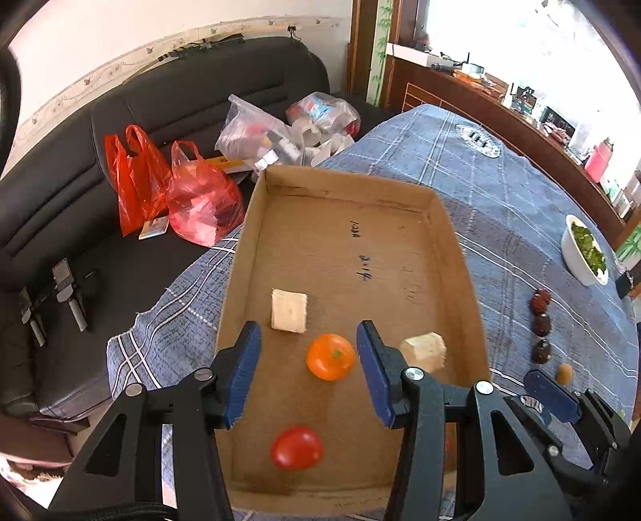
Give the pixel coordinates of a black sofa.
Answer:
[60, 200]

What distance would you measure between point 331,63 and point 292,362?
145.9cm

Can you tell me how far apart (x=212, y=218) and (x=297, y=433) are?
567 mm

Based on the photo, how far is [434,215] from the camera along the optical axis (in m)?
0.26

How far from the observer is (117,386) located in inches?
6.19

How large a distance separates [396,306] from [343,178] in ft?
0.48

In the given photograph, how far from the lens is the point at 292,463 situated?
0.12m

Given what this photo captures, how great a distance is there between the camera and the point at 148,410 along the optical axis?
5.8cm

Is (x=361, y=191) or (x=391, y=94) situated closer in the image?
(x=361, y=191)

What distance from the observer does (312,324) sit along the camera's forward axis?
7.78 inches

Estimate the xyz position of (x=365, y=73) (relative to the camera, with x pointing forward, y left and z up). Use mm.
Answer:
(1044, -314, 1044)

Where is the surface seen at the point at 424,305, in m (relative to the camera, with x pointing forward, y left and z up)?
(0.214, -0.110, -0.041)

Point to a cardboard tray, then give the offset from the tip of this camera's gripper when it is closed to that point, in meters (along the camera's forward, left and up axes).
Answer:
(453, 257), offset (0.092, -0.149, 0.041)

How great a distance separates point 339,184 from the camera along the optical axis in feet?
0.87

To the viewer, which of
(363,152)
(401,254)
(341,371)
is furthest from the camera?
(363,152)

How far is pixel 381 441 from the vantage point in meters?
0.15

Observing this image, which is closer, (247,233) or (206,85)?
(247,233)

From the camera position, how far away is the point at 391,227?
26.3cm

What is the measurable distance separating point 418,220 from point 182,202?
59.1 centimetres
